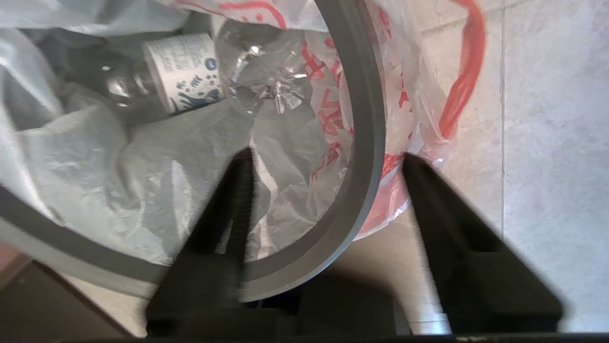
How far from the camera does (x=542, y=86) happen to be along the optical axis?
370mm

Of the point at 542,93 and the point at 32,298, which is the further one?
the point at 32,298

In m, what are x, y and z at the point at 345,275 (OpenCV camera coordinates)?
(0.084, 0.212, 0.624)

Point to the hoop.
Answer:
(366,143)

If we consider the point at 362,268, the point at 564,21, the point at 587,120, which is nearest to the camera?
the point at 564,21

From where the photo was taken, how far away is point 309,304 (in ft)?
1.78

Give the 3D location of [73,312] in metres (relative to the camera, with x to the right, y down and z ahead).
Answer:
(-0.564, 0.347, 0.749)

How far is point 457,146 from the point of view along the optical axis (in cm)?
43.5

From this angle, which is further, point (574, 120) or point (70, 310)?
point (70, 310)

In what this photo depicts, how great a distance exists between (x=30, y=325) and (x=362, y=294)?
2.374 ft

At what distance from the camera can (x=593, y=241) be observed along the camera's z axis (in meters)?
0.49

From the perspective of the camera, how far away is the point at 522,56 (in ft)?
1.16

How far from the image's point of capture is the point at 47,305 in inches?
27.63

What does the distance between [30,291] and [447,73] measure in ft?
3.01

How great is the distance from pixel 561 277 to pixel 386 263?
0.31m

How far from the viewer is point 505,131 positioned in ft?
1.34

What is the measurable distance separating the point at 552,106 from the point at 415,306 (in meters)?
0.46

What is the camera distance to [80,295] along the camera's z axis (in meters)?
0.76
